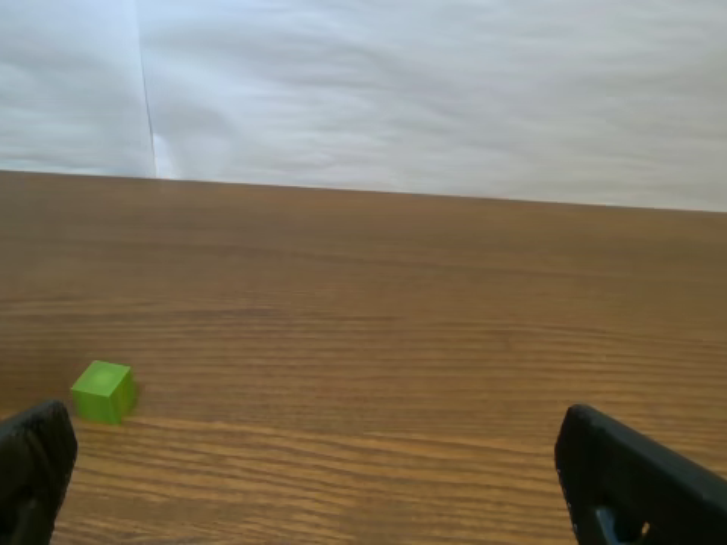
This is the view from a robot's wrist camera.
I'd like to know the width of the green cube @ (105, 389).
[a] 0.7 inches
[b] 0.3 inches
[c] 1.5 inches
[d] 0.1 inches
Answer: c
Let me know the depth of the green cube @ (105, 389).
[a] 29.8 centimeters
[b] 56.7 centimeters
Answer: a
